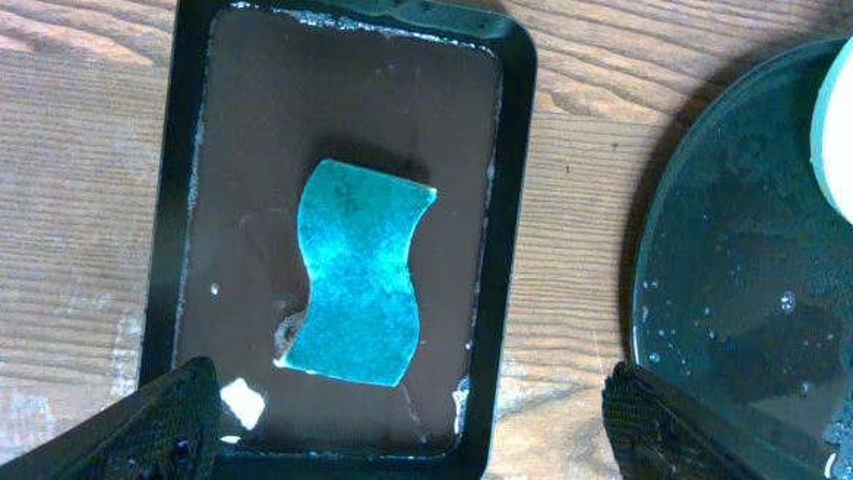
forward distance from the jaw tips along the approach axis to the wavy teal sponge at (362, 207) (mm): 166
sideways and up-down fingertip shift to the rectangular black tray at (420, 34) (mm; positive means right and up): 4, 46
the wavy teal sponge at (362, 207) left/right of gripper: left
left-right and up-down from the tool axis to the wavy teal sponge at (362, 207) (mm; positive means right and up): -28, -37
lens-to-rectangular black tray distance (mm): 286
